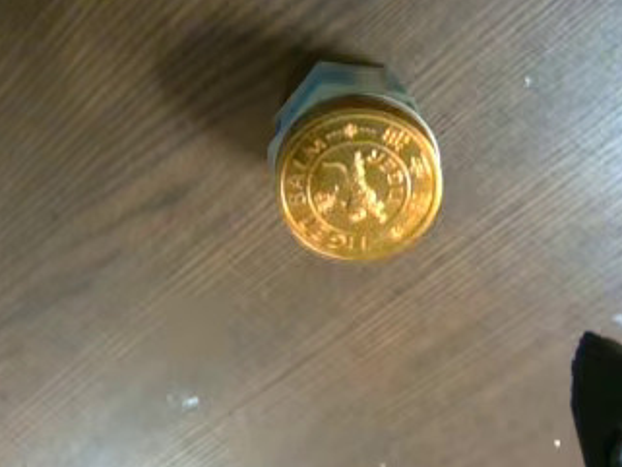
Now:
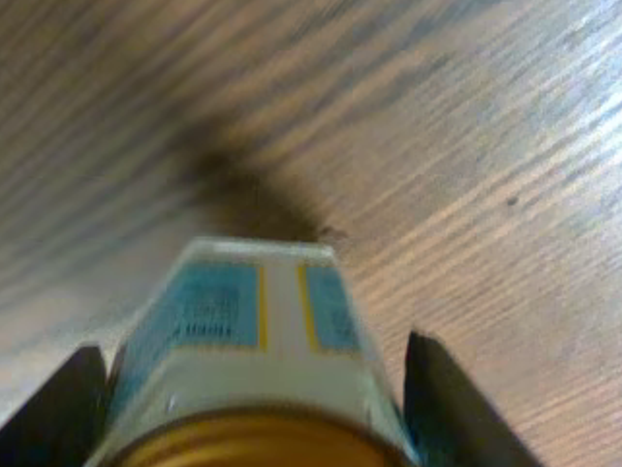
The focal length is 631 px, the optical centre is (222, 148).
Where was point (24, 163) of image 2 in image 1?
[126, 98]
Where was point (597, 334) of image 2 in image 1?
[468, 185]
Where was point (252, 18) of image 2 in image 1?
[255, 5]
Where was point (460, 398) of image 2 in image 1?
on the gripper
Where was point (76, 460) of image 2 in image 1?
on the gripper
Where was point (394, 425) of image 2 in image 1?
on the gripper
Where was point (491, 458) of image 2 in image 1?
on the gripper
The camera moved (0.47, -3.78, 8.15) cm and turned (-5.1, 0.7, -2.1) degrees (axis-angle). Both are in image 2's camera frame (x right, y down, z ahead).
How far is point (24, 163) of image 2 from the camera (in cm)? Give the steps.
Match in image 1: (126, 98)
Lens distortion: small
Without the rotation = (126, 98) rotated by (5.1, -0.7, 2.1) degrees = (120, 37)
Shift in y = 37 - 163 = -126 px
Pixels from centre = 37 - 148 = -111 px
Depth = (focal length * move down - pixels from centre * move ahead) / shift = (631 * (-3.78) - (-111) * 8.15) / (-126) = (-2385.18 - (-904.65)) / (-126) = -1480.53 / (-126) = 11.8 cm
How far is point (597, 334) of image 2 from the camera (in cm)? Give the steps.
Match in image 1: (468, 185)
Lens distortion: small
Without the rotation = (468, 185) rotated by (5.1, -0.7, 2.1) degrees = (458, 138)
Shift in y = 138 - 334 = -196 px
Pixels from centre = 138 - 148 = -10 px
Depth = (focal length * move down - pixels from centre * move ahead) / shift = (631 * (-3.78) - (-10) * 8.15) / (-196) = (-2385.18 - (-81.5)) / (-196) = -2303.68 / (-196) = 11.8 cm
